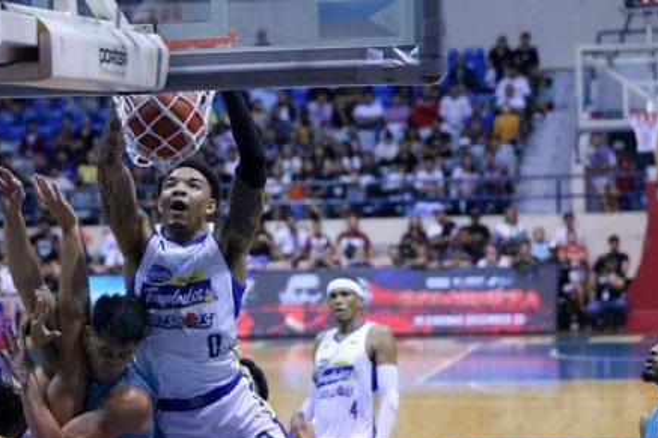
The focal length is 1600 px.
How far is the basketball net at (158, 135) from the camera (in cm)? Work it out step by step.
Edge pixels: (113, 100), (213, 100)
True size ≈ 35.8 cm
Size in the image = 213 - 113 = 100 px
Distance from the camera = focal length · true size / size in the image = 1600 · 35.8 / 100 = 572.8 cm
